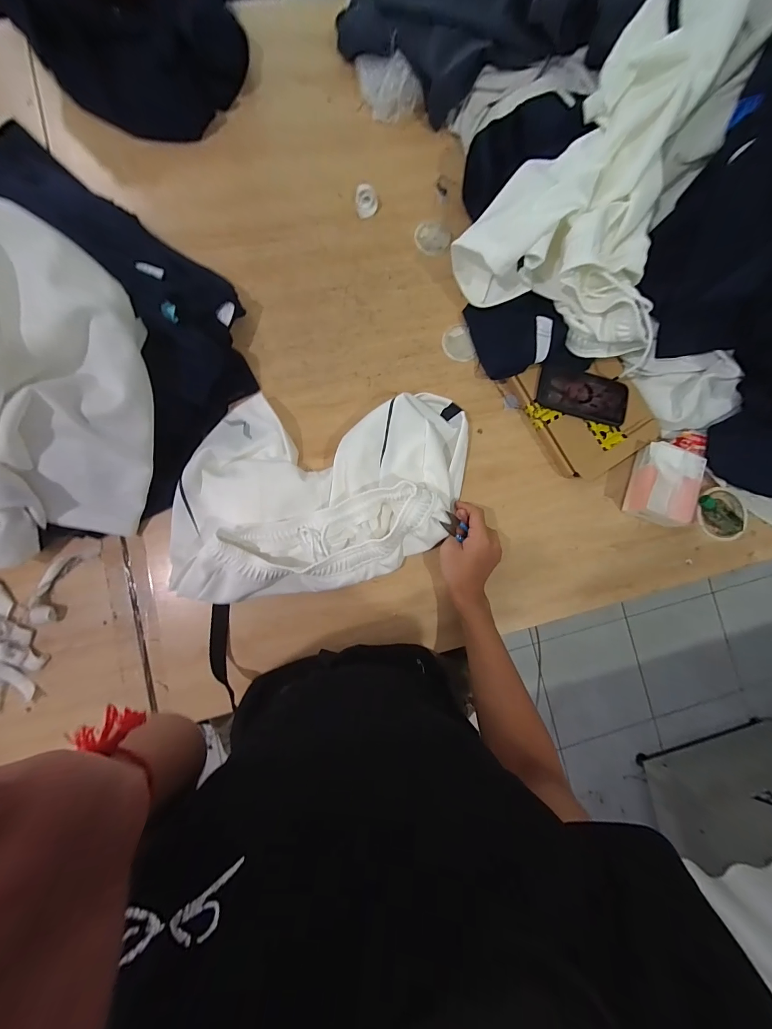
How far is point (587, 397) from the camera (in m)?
0.595
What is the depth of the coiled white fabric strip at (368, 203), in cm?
63.1
